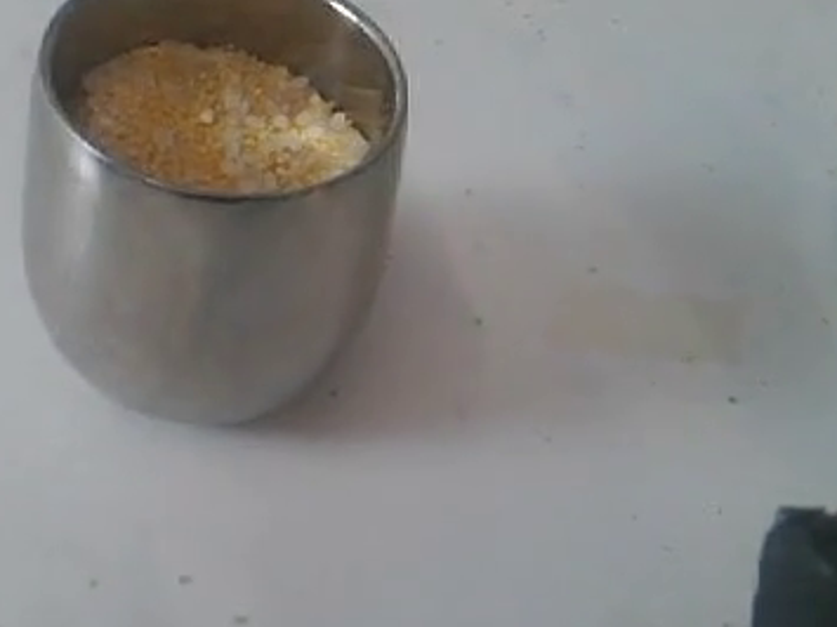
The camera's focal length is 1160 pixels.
right shift needed to reach the small rounded steel cup at (x=213, y=196)? Format: JSON
Answer: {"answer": false}
From the hand camera, give the small rounded steel cup at (x=213, y=196)'s vertical offset from the gripper centerline. (in inches) Format: JSON Count down as positive.
Answer: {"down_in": -0.7}
how much further forward from fingertips to the small rounded steel cup at (x=213, y=196)
(in inches) Format: JSON
Answer: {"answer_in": 3.3}
